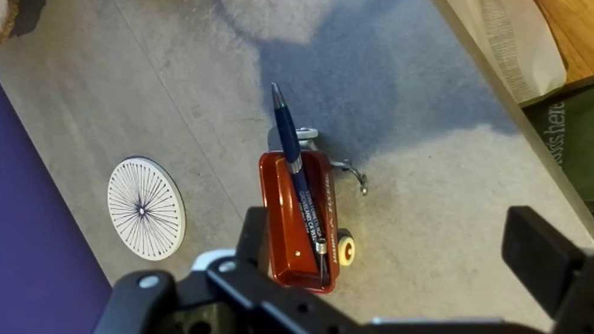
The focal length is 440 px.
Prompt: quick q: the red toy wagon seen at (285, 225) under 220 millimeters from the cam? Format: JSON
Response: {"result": false}

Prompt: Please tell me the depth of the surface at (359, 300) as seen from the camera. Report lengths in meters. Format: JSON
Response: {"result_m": 0.334}

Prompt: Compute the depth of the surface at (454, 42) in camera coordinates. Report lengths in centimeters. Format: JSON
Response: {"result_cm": 26.5}

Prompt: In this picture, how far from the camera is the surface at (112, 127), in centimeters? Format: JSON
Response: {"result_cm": 44.6}

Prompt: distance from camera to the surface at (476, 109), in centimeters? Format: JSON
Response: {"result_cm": 26.6}

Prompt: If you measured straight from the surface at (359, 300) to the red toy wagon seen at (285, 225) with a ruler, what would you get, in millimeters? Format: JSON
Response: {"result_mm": 87}

